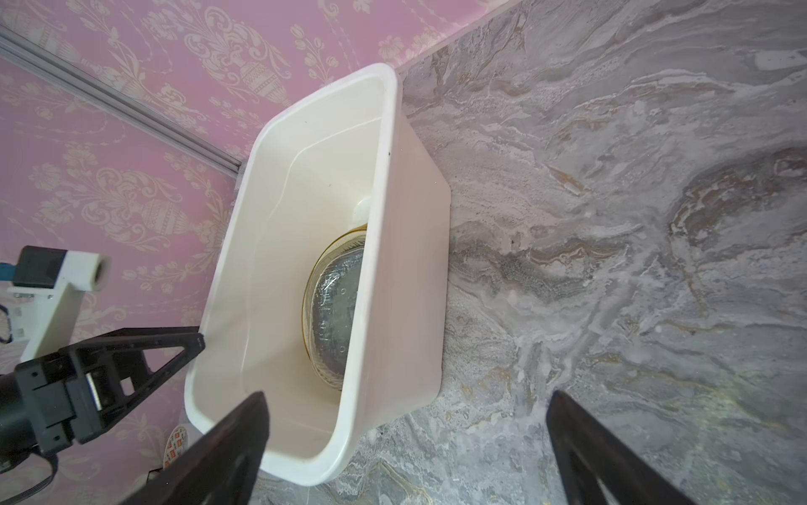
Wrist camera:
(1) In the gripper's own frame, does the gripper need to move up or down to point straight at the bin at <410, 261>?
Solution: down
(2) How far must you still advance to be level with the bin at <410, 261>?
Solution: about 17.9 centimeters
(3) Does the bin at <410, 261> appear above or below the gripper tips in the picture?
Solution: above
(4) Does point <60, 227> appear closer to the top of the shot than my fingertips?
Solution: yes
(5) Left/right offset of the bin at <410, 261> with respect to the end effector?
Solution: 0.5 centimeters to the right
